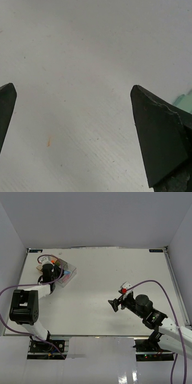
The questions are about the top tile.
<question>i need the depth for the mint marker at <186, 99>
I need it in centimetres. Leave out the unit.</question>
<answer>31.3</answer>
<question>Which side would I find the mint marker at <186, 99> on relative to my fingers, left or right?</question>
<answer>right</answer>
